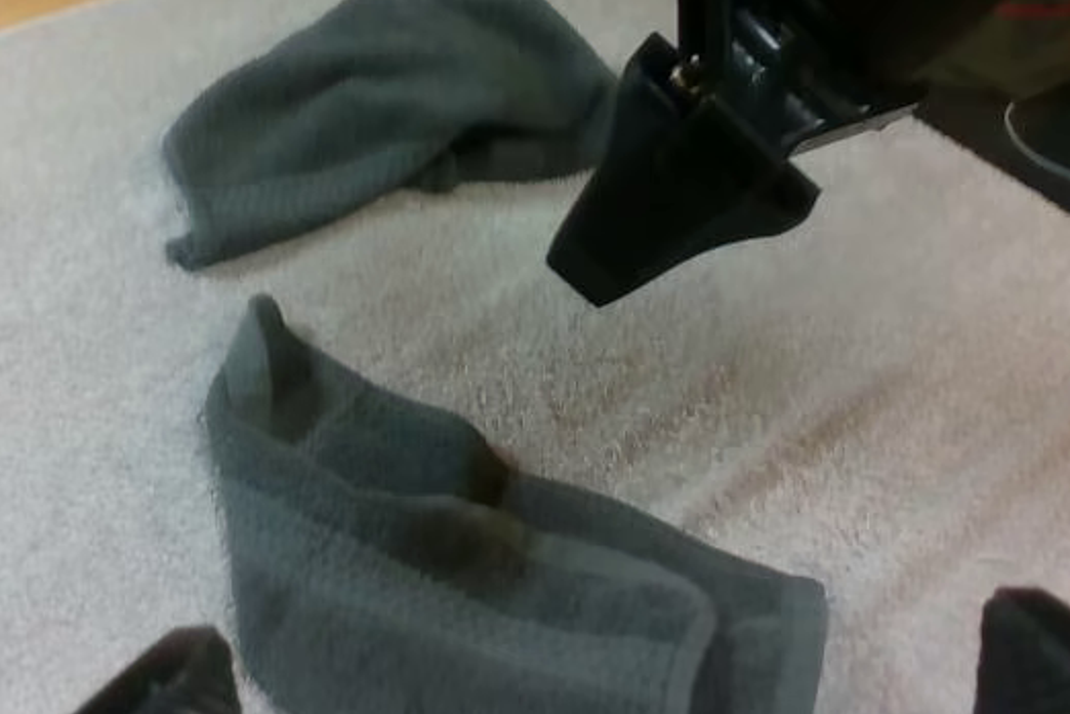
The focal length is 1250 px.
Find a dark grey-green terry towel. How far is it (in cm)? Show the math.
Position in the image: (429, 87)
Endpoints: (166, 157), (592, 50)
Apparent span = √((592 - 166)² + (157 - 50)²) = 439 px
Real span ≈ 20.5 cm
Distance = focal length × real span / apparent span = 1250 × 20.5 / 439 = 58.4 cm
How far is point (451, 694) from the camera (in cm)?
38.4
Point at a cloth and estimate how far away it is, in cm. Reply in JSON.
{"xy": [880, 401], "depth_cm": 51.4}
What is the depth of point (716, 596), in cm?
42.1
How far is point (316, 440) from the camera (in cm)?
44.4
